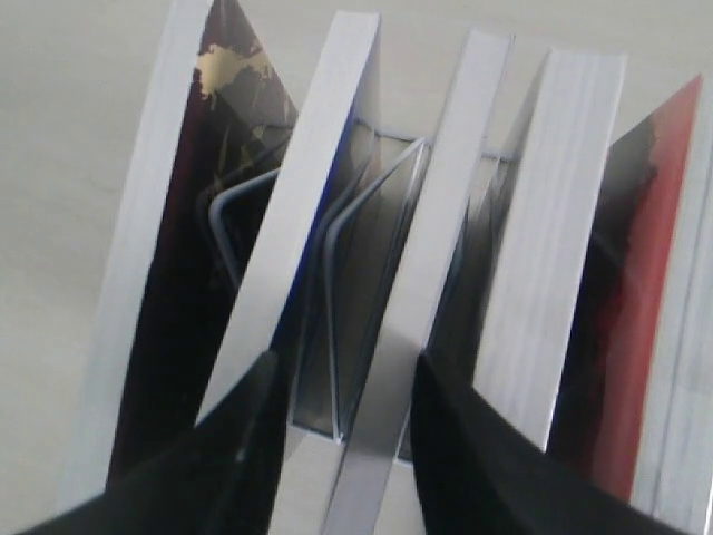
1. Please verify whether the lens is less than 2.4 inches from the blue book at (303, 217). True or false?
false
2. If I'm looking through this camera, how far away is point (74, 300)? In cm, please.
Around 36.8 centimetres.
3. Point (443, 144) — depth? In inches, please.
The depth is 5.3 inches.
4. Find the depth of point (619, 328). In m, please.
Approximately 0.138 metres.
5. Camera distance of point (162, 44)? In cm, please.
About 15.0 centimetres.
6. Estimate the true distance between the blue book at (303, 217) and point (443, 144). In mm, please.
Close to 39 millimetres.
